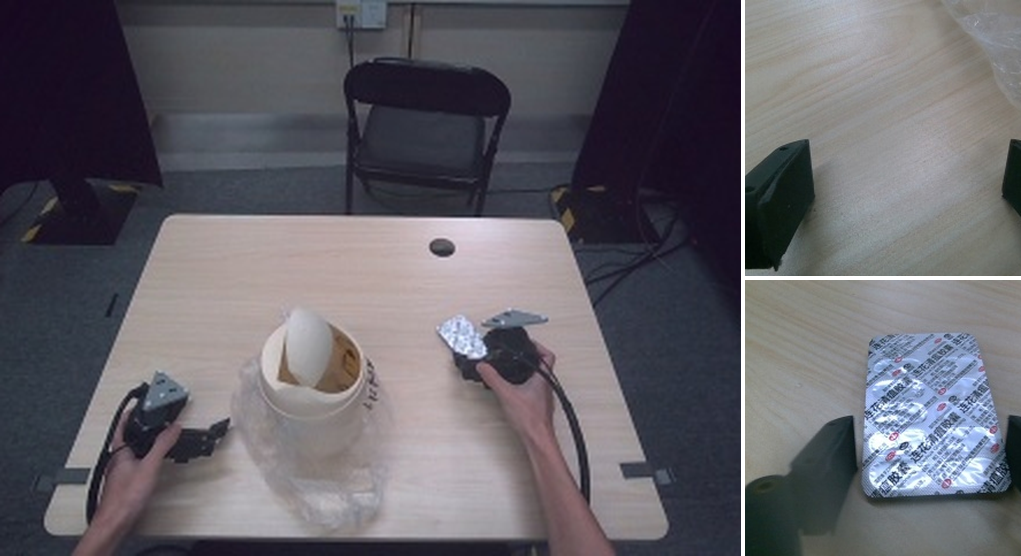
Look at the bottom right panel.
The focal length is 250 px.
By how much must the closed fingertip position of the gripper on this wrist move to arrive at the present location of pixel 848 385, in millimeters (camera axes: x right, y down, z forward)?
(-38, -23, 19)

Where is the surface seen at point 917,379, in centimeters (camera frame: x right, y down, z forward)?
(1.4, -1.5, 9.9)

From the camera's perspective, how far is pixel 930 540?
0.299 ft

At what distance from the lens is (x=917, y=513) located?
3.78 inches

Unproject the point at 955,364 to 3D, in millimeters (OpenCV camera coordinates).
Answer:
(32, -23, 106)

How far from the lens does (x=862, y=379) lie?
13.1cm

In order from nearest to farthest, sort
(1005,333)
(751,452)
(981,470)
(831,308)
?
(981,470), (751,452), (1005,333), (831,308)

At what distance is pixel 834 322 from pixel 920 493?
0.117m

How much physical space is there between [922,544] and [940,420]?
0.046m

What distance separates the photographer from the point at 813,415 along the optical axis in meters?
0.123

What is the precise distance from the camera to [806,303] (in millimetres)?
167

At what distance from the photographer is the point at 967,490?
0.299 feet

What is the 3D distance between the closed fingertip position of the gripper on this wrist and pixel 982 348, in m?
0.062

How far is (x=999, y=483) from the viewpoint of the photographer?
0.083 m

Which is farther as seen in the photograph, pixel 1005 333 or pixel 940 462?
pixel 1005 333

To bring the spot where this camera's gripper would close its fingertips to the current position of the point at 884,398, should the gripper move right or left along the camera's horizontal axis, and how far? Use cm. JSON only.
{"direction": "left", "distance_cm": 2.0}

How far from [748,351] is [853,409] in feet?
0.243

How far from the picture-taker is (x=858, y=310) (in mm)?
159

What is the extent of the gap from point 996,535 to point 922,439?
0.046m

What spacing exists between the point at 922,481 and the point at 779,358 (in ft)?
0.354

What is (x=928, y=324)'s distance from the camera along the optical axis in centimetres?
14.8

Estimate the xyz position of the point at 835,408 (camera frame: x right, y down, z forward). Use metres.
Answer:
(-0.023, -0.005, 0.124)

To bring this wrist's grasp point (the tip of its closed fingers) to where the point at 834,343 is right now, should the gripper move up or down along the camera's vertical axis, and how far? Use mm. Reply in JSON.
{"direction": "up", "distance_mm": 49}

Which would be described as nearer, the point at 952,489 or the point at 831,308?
the point at 952,489

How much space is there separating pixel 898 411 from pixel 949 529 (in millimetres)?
48

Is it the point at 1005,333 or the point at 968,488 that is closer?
the point at 968,488

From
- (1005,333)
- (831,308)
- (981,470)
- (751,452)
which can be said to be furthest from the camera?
(831,308)
